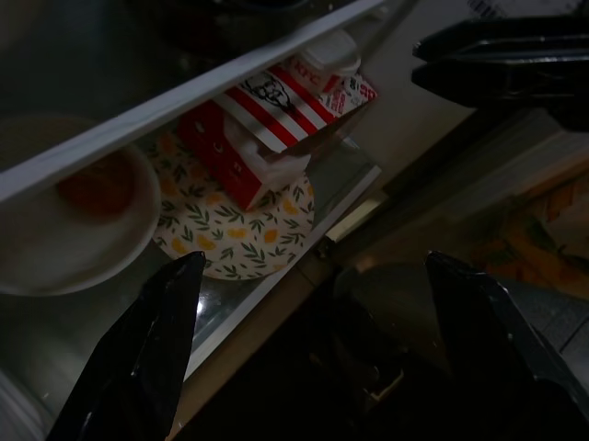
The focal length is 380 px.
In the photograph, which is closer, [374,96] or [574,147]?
[574,147]

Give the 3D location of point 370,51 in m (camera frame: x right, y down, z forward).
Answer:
(0.078, -0.178, 0.404)

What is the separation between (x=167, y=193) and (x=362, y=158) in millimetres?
256

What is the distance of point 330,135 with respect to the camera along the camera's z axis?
1.240ft

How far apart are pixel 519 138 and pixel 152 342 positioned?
39.6 cm

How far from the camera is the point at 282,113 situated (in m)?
0.329

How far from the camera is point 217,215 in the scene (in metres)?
0.376

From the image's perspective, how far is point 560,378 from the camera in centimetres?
6.3

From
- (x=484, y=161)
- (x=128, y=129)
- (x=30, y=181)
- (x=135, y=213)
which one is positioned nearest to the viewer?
(x=30, y=181)

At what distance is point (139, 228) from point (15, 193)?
19.1cm

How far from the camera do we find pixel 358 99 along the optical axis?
39.3 centimetres

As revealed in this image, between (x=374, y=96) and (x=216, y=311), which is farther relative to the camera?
(x=374, y=96)

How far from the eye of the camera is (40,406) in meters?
0.271

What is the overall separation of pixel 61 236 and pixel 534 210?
1.400ft

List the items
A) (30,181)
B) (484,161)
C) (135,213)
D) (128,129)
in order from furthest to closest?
(484,161) > (135,213) > (128,129) > (30,181)

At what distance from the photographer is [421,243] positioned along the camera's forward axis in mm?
509

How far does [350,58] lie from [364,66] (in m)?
0.043

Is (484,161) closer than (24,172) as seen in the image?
No

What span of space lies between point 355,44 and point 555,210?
26.0 cm

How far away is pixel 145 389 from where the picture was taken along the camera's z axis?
0.069 m

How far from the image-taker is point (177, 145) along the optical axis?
380 mm

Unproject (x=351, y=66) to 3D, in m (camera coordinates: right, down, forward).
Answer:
(0.054, -0.151, 0.377)

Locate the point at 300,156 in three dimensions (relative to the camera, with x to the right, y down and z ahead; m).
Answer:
(0.003, -0.056, 0.343)
